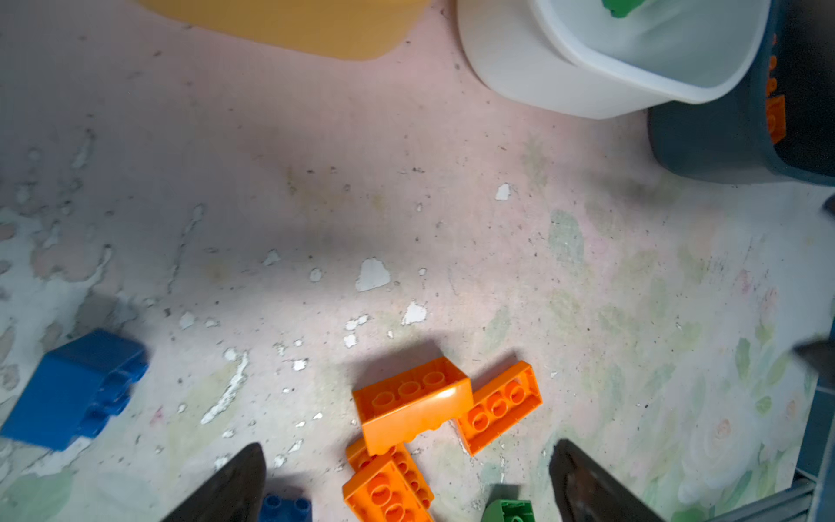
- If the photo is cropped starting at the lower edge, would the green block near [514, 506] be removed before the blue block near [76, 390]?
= yes
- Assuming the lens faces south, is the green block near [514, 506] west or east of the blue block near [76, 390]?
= west
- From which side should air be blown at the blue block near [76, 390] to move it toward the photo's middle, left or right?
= left
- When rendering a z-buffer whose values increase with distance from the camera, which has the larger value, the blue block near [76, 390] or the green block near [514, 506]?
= the green block
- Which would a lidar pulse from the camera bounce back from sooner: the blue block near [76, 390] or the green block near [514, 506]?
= the blue block
